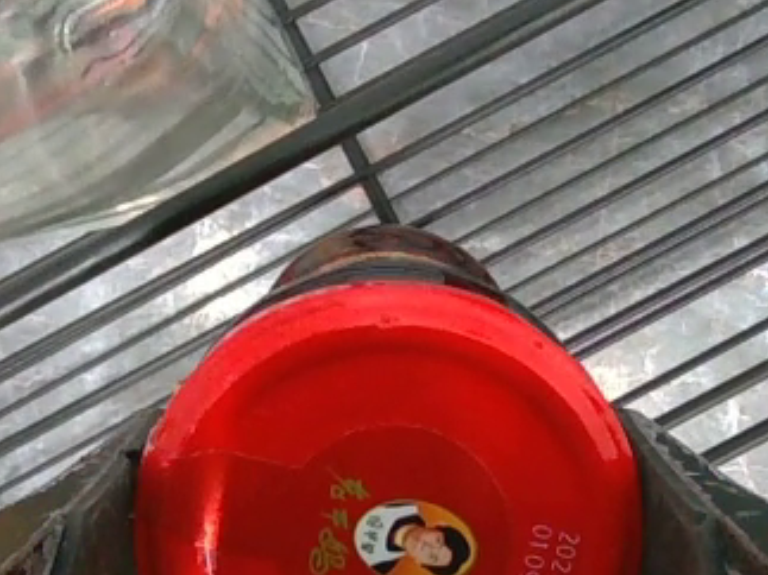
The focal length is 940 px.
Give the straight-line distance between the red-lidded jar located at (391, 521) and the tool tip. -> ~34 mm
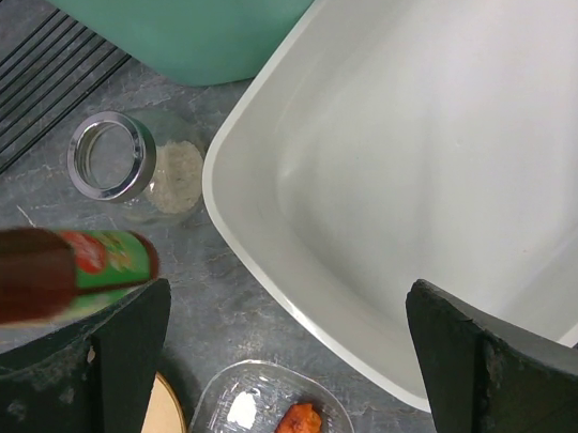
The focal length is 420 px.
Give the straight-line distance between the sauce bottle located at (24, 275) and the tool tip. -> ~130 mm
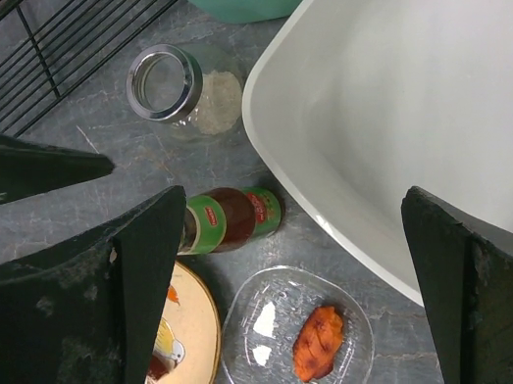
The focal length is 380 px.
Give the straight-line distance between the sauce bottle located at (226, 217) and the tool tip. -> ~143 mm
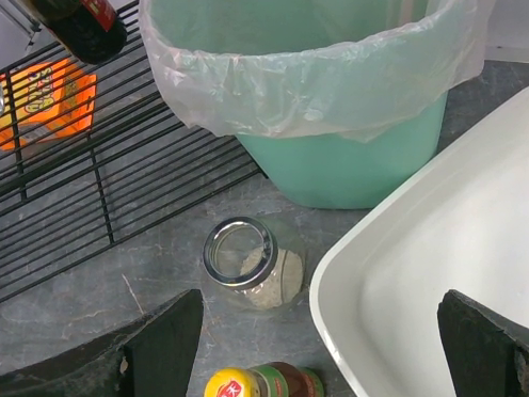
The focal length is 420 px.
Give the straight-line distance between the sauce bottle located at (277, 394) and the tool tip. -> ~168 mm
